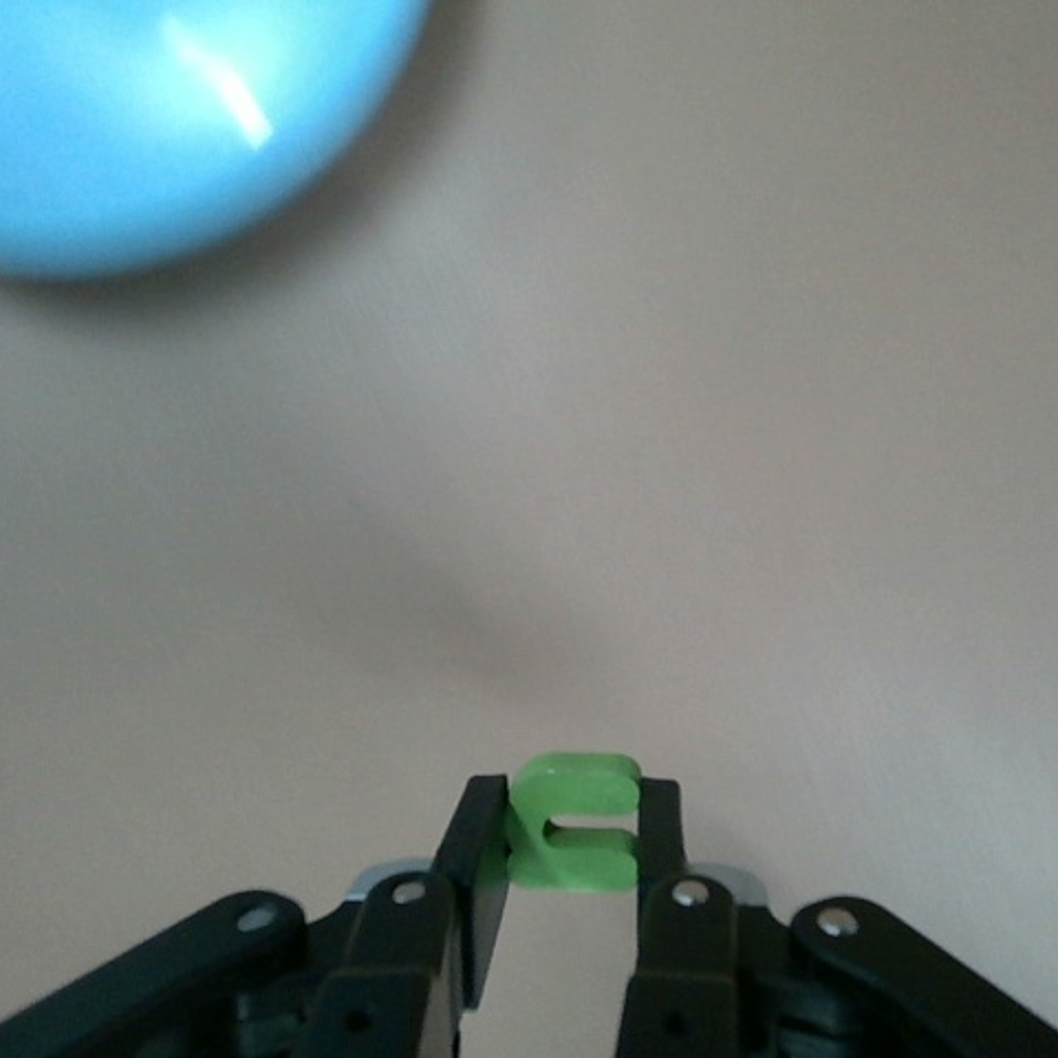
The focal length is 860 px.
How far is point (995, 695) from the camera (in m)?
0.232
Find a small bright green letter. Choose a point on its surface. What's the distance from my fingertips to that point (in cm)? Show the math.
Where the fingertips would meet: at (570, 861), depth ≈ 16.4 cm
Small bright green letter: at (536, 827), depth ≈ 14.9 cm
Ahead = object depth - fingertip depth = 14.9 - 16.4 = -1.5 cm
Right of the fingertips ≈ -0.5 cm
Down from the fingertips ≈ -1.2 cm
Total distance = √(ahead² + right² + down²) = √((-1.5)² + (-0.5)² + (-1.2)²) = 2.0 cm
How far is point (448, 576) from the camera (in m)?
0.231
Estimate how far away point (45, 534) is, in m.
0.229
